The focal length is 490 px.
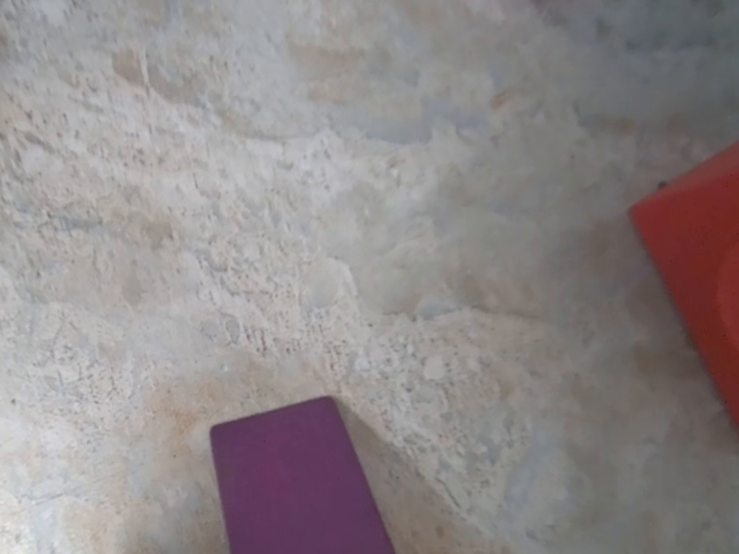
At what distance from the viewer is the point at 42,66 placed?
10.3 cm

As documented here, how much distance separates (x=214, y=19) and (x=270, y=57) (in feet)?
0.05

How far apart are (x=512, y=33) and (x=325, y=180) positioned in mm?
52

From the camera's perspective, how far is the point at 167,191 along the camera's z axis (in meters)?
0.11

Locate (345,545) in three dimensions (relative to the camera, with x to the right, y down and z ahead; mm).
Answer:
(-4, 45, 85)

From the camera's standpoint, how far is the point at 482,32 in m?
0.13

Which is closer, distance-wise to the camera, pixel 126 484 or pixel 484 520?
pixel 126 484

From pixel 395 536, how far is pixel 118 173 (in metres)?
0.10

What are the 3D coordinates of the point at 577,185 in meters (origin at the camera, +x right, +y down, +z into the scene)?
(0.044, -0.018, 0.132)

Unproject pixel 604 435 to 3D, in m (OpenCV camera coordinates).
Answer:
(0.052, 0.035, 0.127)

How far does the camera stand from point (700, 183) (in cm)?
11.7

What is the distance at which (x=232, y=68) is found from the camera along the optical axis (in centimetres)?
11.5

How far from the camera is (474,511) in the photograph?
0.12 meters

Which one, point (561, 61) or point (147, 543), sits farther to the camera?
point (561, 61)

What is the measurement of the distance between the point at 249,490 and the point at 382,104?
85 mm

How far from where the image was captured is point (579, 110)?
0.14 metres

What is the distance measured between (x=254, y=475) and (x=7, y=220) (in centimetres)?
7.6

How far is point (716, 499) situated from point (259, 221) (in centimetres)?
12.1

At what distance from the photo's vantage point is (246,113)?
0.11 meters

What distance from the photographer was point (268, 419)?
0.10 metres

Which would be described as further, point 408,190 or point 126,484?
point 408,190
